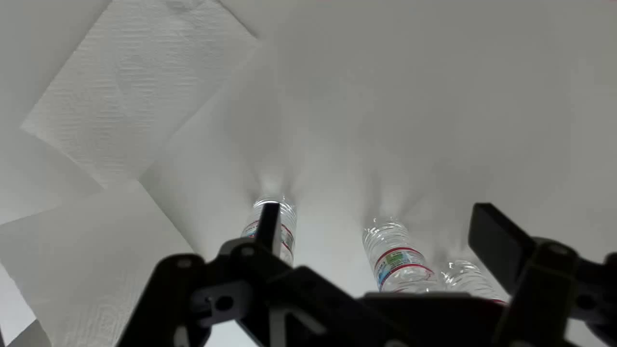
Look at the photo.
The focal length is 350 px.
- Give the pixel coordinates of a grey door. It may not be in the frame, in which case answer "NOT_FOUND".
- NOT_FOUND
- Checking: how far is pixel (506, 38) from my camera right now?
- 43.0cm.
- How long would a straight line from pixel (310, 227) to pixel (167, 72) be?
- 28.0cm.
